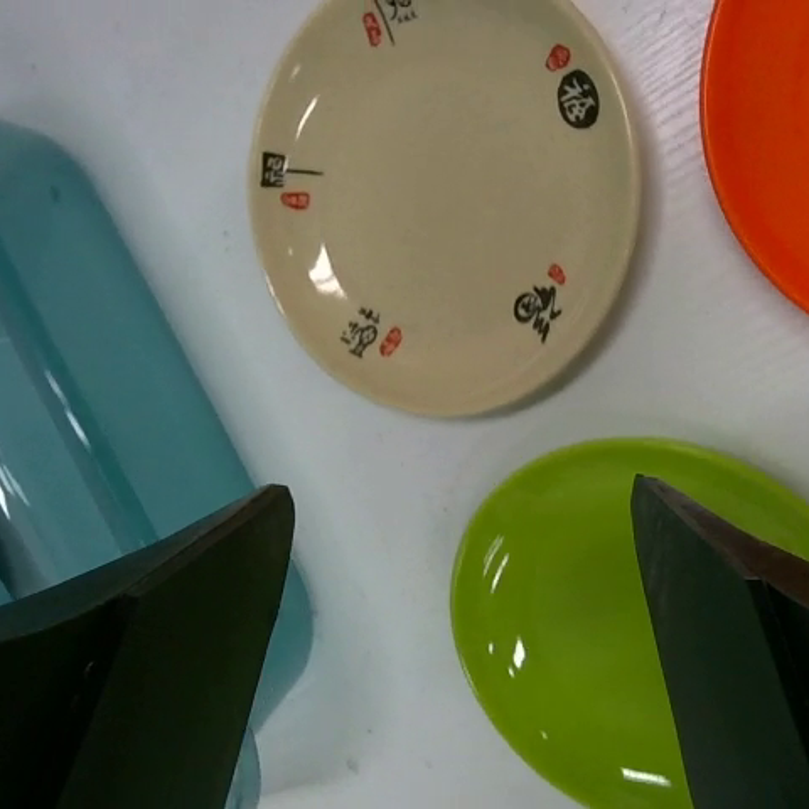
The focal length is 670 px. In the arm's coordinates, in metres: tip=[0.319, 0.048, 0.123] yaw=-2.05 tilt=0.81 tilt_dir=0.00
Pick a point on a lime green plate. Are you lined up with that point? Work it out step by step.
Lime green plate: at (551, 622)
Going straight down, the gripper lands at: (591, 417)
Offset right in the image ≈ -0.013 m
Offset up in the image ≈ -0.079 m
Image right, in the arm's axes = (cos(yaw), sin(yaw)) = (cos(-2.05), sin(-2.05)) = (-0.461, -0.887)
Image up, in the arm's axes = (-sin(yaw), cos(yaw)) = (0.887, -0.461)
Move = offset right × image right + offset up × image up = -0.013 × (-0.461, -0.887) + (-0.079) × (0.887, -0.461) = (-0.064, 0.048) m
Goal = tip + move = (0.319, 0.048) + (-0.064, 0.048) = (0.255, 0.096) m
Distance to move = √((-0.064)² + 0.048²) = 0.080 m
Lined up (within 0.02 m)? 0.080 ≥ 0.02, so no
